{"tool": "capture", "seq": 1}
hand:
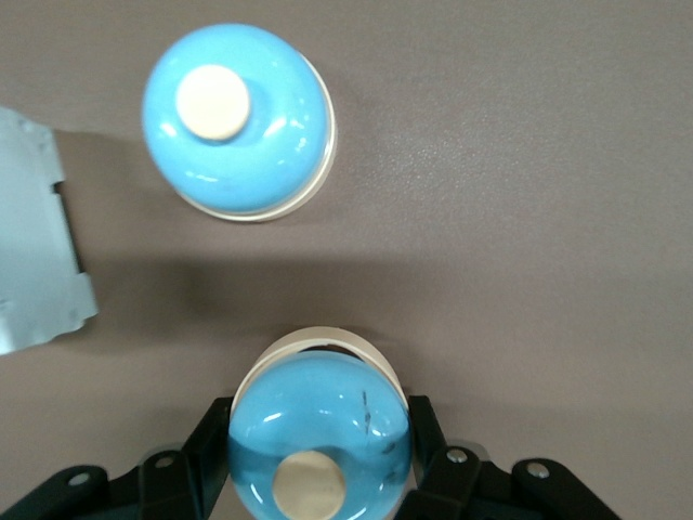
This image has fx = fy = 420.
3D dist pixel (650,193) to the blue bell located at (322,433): 0.145 metres
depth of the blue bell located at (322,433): 0.122 metres
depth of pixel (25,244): 0.133 metres
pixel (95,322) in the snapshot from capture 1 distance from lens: 0.161 metres
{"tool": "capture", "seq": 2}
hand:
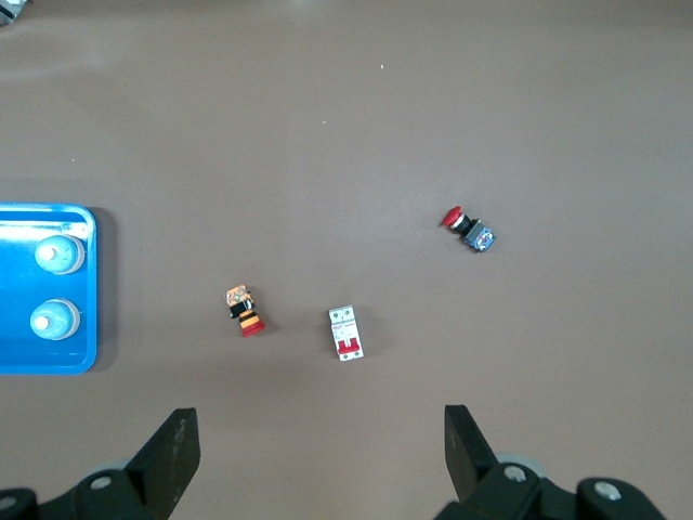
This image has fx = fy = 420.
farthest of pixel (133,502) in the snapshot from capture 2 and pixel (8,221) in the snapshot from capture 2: pixel (8,221) in the snapshot from capture 2
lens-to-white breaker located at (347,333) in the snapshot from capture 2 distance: 0.608 metres
